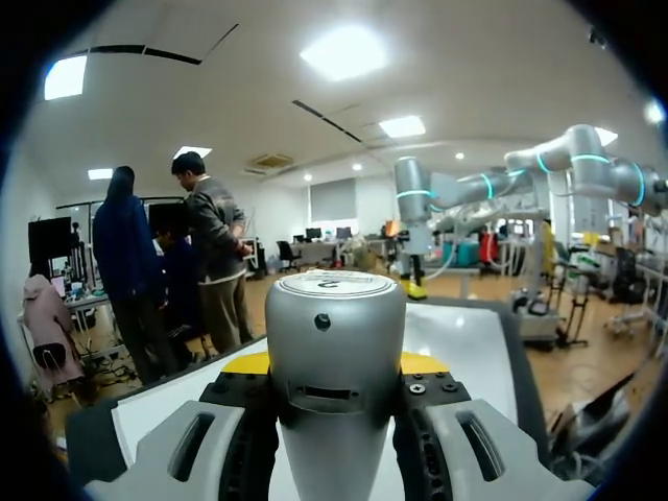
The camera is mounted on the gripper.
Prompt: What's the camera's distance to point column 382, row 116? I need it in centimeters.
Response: 260 cm

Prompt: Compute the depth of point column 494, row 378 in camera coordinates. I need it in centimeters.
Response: 30 cm

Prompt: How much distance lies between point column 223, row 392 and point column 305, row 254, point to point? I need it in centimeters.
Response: 601 cm

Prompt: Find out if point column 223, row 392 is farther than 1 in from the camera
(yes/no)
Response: yes

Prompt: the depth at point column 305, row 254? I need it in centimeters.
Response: 600 cm

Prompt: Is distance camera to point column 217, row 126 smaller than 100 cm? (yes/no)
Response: no

